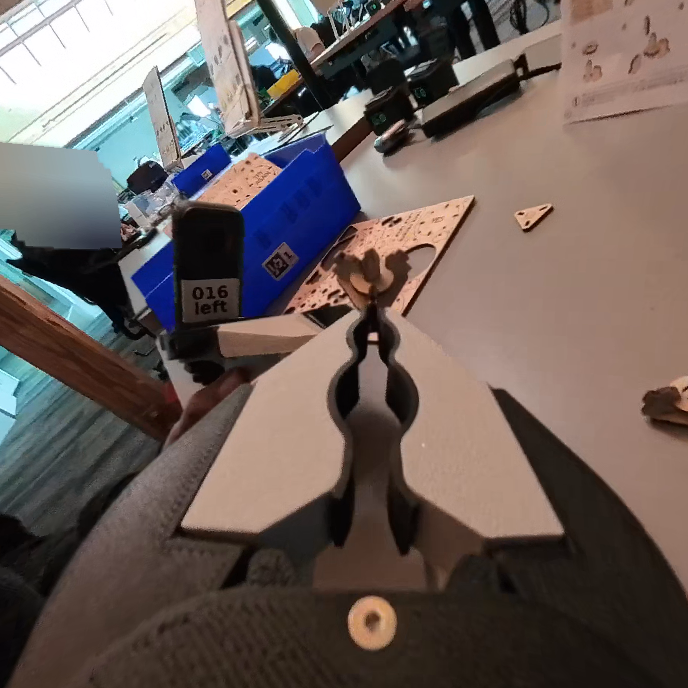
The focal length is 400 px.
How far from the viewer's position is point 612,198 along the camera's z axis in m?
0.263

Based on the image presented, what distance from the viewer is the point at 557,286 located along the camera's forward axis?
242 mm

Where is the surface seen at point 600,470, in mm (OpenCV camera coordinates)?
(110, 53, 161)

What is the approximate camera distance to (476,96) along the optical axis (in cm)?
49.8

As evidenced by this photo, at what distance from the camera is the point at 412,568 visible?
18.3cm

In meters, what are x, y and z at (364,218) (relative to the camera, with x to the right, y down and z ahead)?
(0.031, -0.160, 0.512)

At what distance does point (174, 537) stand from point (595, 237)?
0.284 m

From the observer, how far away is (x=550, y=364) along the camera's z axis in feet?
0.686

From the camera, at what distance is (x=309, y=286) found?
0.464 m

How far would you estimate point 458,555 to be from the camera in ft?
0.219

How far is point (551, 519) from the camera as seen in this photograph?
0.208 ft

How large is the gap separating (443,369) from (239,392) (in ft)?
0.162

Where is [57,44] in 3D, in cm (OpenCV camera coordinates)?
(-339.1, -359.4, 514.0)

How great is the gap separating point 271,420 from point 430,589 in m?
0.137

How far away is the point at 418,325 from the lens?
0.301 m
